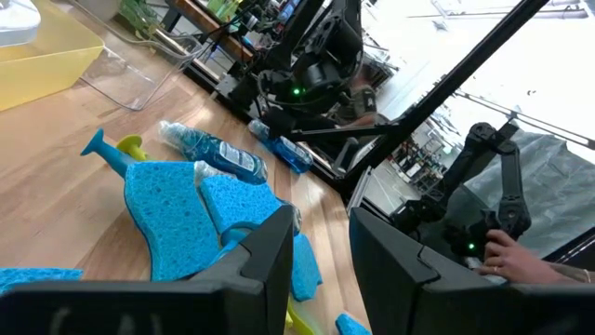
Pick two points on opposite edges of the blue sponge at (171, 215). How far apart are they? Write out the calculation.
True size: about 6.1 cm
Opposite edges: (138, 227), (202, 206)
Size in pixels = sqrt((202 - 138)^2 + (227 - 206)^2) = 67 px
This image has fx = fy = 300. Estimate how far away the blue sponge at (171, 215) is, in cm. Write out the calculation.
Distance = focal length * true size / size in pixels = 300 * 6.1 / 67 = 27.3 cm
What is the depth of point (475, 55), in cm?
68.8
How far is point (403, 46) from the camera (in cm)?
458.5
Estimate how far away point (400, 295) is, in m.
0.067
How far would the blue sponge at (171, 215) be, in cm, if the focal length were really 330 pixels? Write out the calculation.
Distance = focal length * true size / size in pixels = 330 * 6.1 / 67 = 30.0 cm
